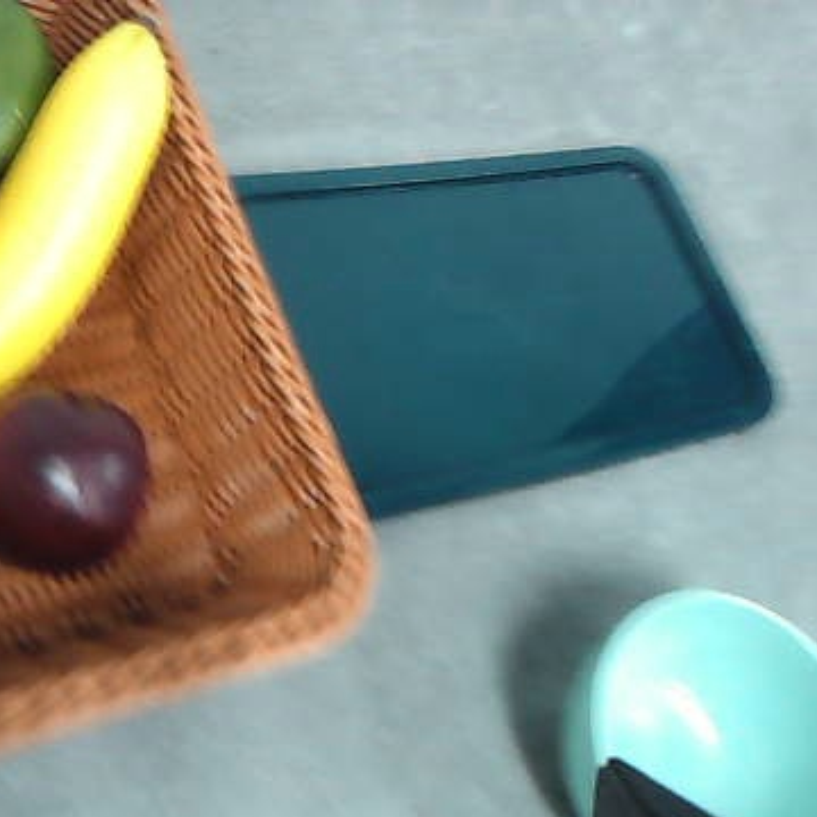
Prompt: Sideways bump of the plum with the gripper: trailing edge is right or left, camera view?
a) left
b) right
Response: b) right

Prompt: If you covered the left half of this photo with your hand, would most of the plum still be visible?
a) yes
b) no
Response: b) no

Prompt: If a hand at the photo's centre reaches for the wicker basket at pixel (284, 579), does it go left or right?
a) left
b) right
Response: a) left

